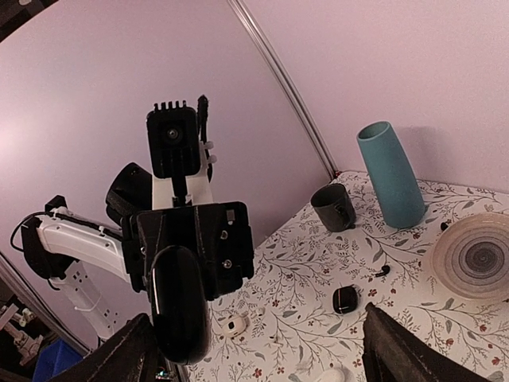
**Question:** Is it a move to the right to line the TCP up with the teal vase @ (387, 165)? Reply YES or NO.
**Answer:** YES.

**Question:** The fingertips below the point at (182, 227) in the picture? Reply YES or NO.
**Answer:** YES.

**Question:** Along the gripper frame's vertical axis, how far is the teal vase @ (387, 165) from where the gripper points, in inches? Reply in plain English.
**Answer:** Shift 2.5 inches down.

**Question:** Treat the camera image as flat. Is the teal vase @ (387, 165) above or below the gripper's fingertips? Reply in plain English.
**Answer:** The teal vase @ (387, 165) appears above the gripper's fingertips in the camera image.

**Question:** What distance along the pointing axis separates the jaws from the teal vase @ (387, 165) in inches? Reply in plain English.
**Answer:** Something like 14.3 inches.

